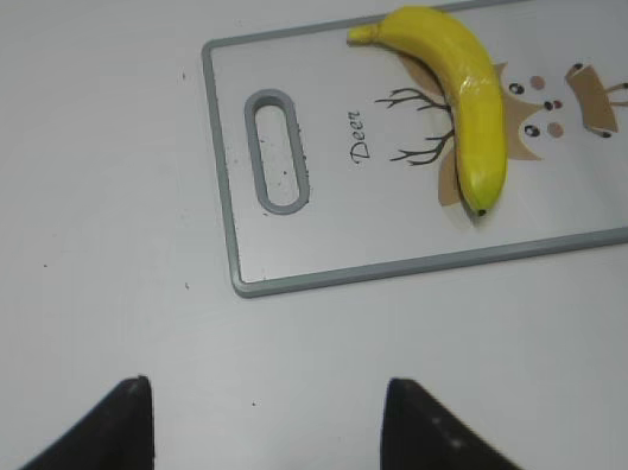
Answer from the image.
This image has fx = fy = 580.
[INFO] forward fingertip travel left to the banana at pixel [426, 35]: 39.3 cm.
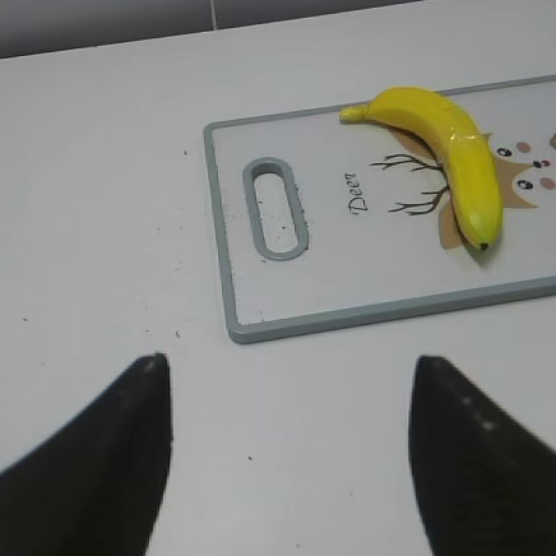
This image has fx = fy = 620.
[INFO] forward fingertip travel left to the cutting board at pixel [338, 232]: 34.5 cm.
